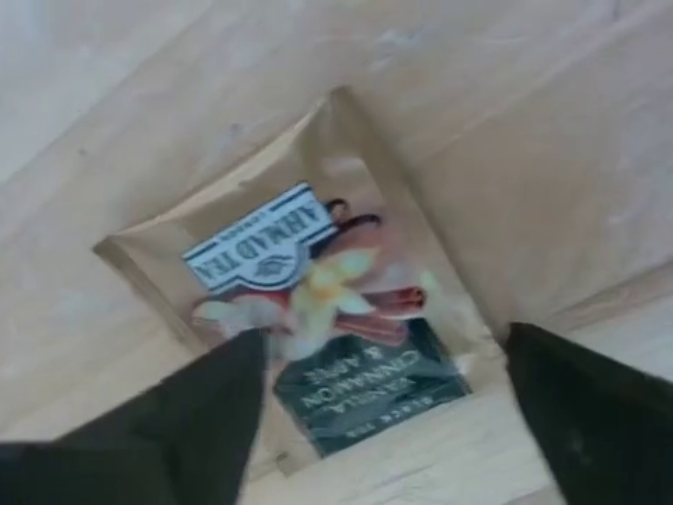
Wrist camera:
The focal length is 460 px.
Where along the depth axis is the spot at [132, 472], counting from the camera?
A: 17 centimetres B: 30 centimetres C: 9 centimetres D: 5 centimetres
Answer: D
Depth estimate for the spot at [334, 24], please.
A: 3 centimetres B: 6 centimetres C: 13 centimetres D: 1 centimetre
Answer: B
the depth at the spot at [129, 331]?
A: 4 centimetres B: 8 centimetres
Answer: B
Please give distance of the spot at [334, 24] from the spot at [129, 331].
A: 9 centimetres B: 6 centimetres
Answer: B
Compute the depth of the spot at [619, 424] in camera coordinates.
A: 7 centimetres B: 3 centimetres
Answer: A
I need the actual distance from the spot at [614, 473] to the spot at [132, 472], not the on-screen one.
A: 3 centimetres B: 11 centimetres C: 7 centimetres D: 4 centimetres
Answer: C
